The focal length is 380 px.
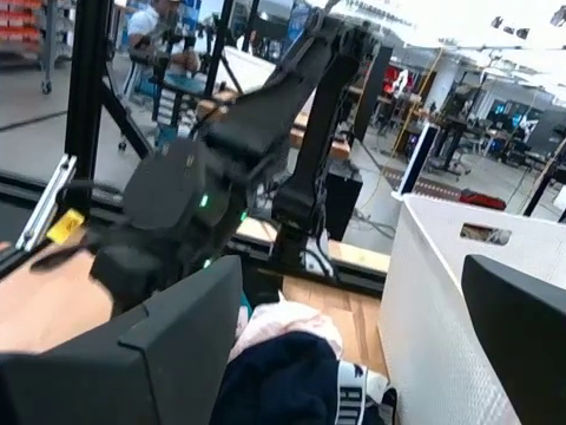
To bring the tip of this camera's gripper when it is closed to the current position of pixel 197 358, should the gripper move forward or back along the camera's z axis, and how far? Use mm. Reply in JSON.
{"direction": "back", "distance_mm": 26}

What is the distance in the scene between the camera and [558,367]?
6.7cm

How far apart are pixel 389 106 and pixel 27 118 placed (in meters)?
4.17

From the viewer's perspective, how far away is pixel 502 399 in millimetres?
247

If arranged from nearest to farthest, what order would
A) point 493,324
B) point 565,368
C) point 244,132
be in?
point 565,368 → point 493,324 → point 244,132

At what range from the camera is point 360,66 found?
0.51 meters

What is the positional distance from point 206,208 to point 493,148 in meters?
5.46

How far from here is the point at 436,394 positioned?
0.35 metres

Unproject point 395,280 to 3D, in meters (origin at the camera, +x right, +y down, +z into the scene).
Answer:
(0.162, 0.097, 0.535)

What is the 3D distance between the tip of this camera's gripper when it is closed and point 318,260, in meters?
0.58

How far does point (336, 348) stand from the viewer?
18.64 inches

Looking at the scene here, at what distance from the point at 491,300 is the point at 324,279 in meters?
0.60

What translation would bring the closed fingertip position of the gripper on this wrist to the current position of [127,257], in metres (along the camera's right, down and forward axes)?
(-0.142, 0.018, 0.207)

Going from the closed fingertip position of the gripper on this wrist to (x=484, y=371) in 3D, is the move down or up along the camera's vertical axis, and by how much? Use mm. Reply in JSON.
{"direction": "down", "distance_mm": 100}

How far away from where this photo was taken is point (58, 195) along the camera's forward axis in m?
0.60

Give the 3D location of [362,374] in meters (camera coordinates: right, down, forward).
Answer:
(0.082, 0.166, 0.385)

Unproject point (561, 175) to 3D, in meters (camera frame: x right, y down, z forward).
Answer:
(2.485, -0.331, 3.178)

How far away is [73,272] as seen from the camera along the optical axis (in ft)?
1.83

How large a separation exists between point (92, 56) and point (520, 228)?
2.233ft

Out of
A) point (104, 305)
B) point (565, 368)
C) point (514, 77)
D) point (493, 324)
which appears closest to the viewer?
point (565, 368)

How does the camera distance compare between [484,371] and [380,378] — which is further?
[380,378]

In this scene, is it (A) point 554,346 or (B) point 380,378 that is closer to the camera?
(A) point 554,346

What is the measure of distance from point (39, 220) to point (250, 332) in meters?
0.36

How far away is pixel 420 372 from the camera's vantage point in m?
0.40

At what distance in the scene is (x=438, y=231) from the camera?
55.8 centimetres

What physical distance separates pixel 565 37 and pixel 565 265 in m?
5.35

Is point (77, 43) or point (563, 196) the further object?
point (563, 196)
